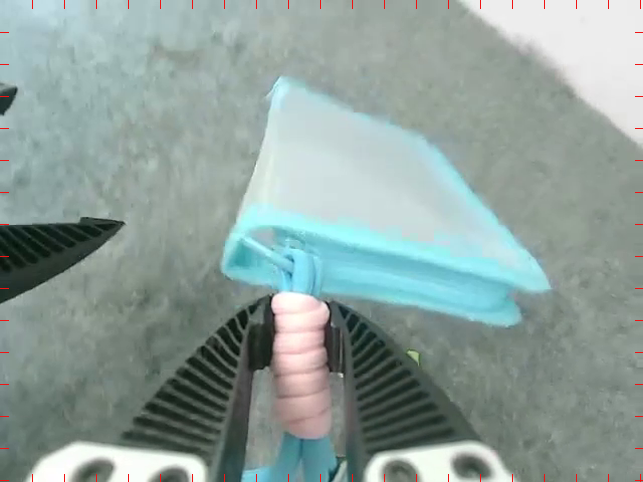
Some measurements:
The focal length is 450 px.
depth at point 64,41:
0.35 m
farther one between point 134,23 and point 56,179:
point 134,23
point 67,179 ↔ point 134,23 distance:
0.14 m
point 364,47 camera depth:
0.39 m
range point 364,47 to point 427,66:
0.06 m
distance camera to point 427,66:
0.39 m
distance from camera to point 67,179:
0.30 m
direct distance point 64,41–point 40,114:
0.07 m
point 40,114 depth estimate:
0.32 m
